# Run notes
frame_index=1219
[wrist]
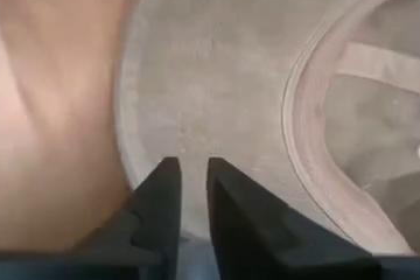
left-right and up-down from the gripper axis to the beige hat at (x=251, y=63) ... 0.025 m right; 0.025 m up
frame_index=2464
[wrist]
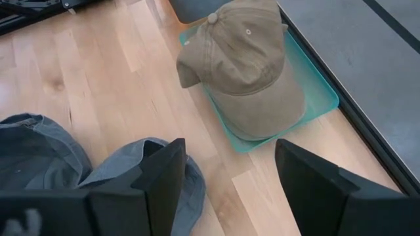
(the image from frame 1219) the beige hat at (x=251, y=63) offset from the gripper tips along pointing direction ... 0.046 m
